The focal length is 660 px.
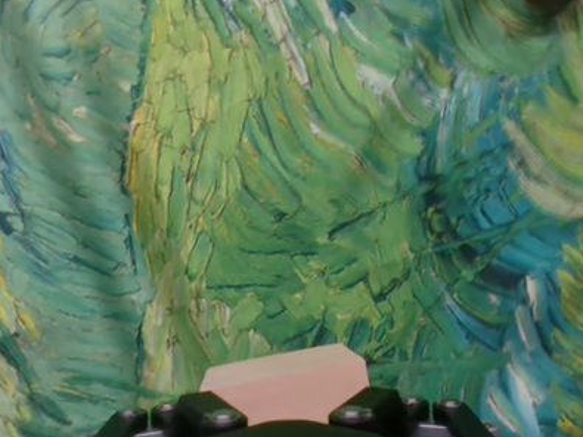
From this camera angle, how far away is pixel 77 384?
1.041 feet

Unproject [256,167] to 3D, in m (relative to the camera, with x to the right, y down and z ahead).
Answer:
(-0.017, -0.025, 0.321)

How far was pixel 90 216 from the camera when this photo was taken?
12.47 inches

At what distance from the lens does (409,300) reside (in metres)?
0.322

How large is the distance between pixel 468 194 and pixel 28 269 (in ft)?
0.700

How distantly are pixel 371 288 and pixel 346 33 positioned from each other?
124 millimetres

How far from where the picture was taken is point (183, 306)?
319 millimetres

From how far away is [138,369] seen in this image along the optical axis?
317 millimetres

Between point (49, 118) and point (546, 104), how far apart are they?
0.239m

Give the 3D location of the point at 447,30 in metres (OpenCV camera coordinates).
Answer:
(0.076, -0.091, 0.322)

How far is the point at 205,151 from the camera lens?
12.63 inches

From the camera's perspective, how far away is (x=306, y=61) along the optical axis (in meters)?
0.322

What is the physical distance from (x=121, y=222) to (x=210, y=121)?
6.4cm

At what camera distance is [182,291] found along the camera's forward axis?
12.56 inches

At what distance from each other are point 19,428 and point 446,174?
9.28 inches

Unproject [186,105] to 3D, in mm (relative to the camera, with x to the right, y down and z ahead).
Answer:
(-50, -54, 321)

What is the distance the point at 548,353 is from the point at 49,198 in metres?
0.250

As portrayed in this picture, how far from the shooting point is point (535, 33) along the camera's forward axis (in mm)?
325
